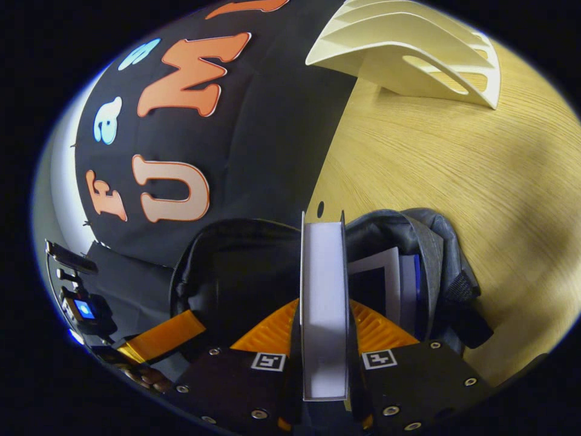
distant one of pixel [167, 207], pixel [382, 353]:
pixel [167, 207]
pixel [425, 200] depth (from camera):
198 millimetres
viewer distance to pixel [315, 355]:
97 millimetres
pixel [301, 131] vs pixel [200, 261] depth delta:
351 millimetres
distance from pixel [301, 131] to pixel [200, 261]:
517 millimetres
